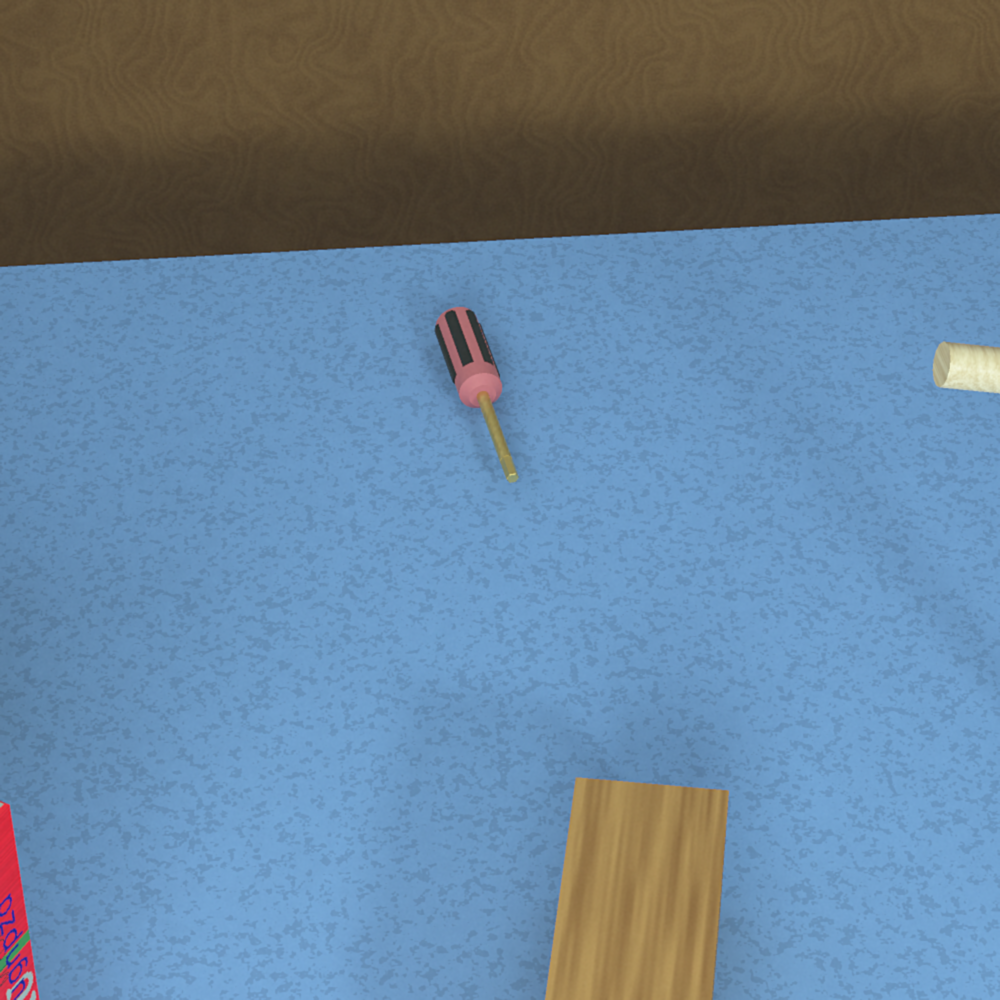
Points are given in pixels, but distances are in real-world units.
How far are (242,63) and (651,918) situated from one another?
65.8 cm

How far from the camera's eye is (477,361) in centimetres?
107.1

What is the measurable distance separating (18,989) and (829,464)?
0.429 m

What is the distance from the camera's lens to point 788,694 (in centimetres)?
96.5

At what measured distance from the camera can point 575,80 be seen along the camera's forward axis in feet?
4.603

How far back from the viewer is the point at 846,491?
1.042 m

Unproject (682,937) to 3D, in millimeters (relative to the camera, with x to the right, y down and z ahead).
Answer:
(50, 120, 821)

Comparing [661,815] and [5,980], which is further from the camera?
[661,815]

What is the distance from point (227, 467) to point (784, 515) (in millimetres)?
195

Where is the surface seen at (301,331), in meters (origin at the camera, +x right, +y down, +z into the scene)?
(-0.074, -0.062, 1.112)

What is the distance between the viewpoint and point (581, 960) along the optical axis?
81.5 centimetres

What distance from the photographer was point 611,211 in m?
1.454

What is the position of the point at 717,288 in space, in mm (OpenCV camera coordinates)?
(82, -80, 1132)

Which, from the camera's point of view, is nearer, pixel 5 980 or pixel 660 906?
pixel 5 980

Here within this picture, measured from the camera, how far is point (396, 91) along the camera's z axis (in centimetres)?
139.8

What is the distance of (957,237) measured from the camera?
115.7 cm

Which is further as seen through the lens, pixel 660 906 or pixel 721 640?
pixel 721 640

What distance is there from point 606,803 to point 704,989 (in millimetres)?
73

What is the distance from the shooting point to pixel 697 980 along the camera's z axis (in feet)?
2.656

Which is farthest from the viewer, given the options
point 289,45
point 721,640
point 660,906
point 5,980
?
point 289,45

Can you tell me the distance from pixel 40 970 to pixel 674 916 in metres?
0.191

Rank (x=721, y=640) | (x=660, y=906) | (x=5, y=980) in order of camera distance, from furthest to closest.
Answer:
(x=721, y=640), (x=660, y=906), (x=5, y=980)

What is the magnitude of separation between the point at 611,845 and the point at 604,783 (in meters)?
0.024
